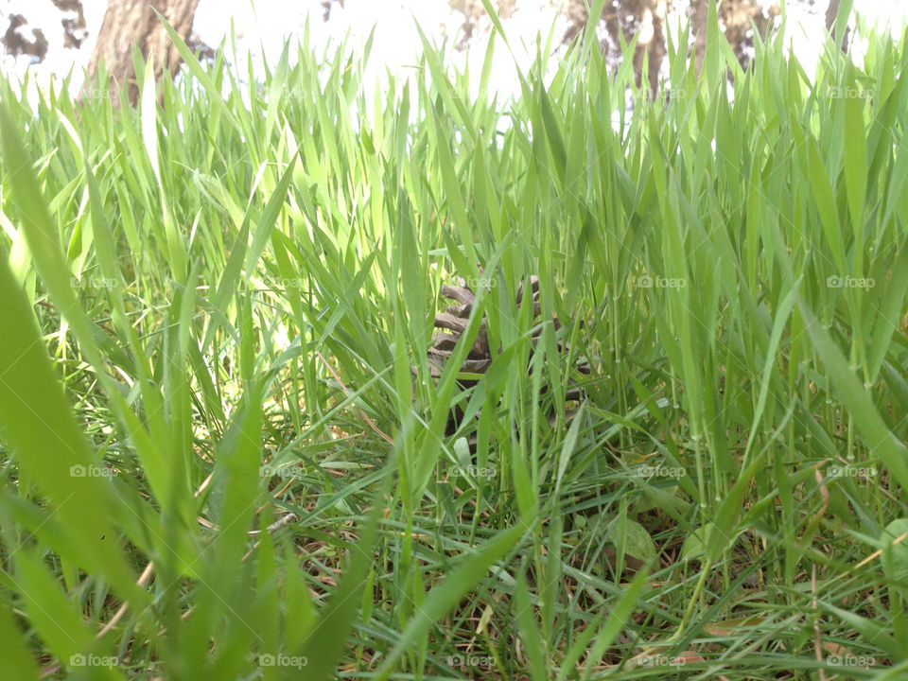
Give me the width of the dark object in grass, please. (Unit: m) Something like 0.080 m.
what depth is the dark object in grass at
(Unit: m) 0.459 m.
